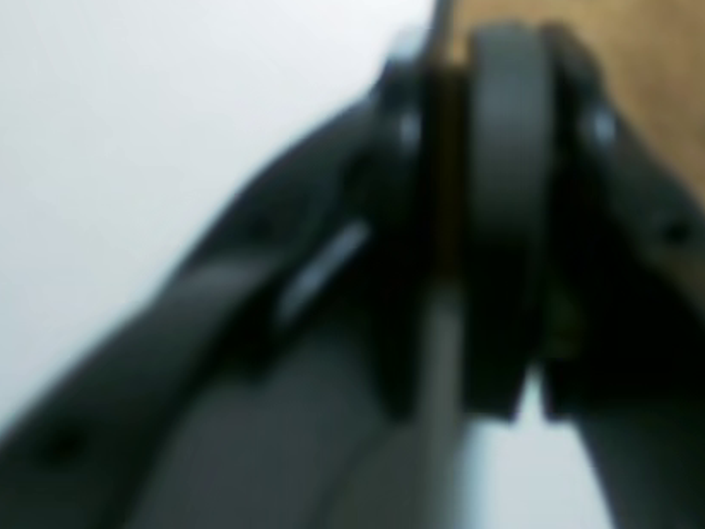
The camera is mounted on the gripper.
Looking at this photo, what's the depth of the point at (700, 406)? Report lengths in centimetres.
That's 7.3 cm.

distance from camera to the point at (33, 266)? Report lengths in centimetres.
Somewhere near 10.9 cm.

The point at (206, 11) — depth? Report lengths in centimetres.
11.2 cm.

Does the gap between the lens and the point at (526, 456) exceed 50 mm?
Yes

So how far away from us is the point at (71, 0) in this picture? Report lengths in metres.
Its depth is about 0.109 m.

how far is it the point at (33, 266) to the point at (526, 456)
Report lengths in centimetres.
~6.3 cm

